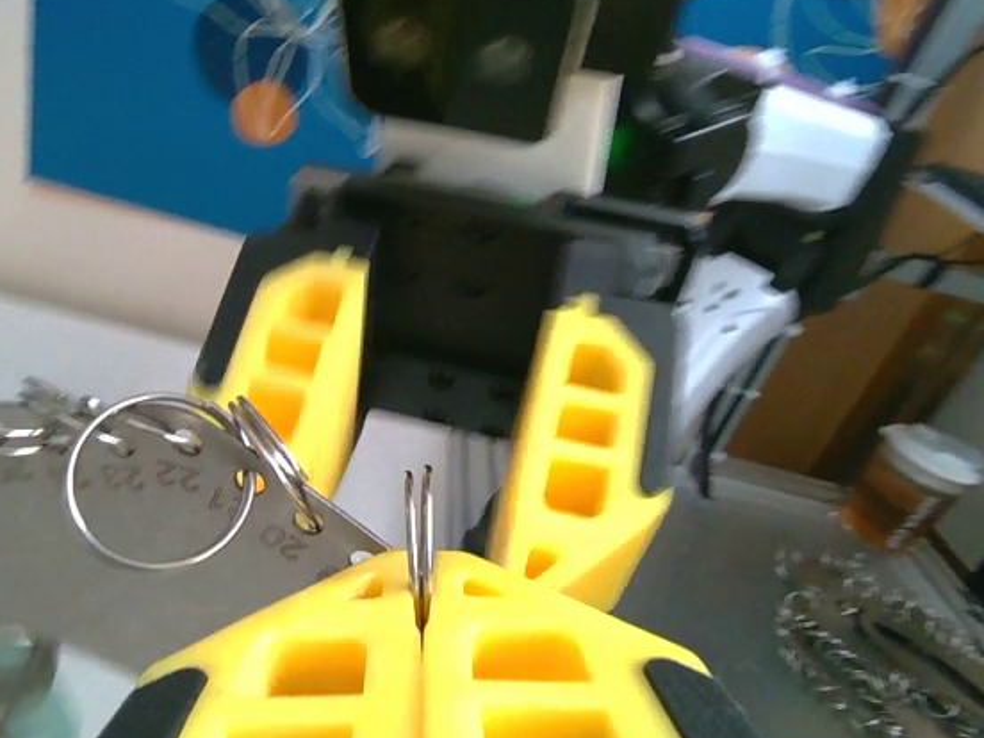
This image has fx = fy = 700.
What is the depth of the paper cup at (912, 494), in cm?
76.7
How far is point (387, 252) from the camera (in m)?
0.162
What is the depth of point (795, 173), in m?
0.357
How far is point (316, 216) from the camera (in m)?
0.162
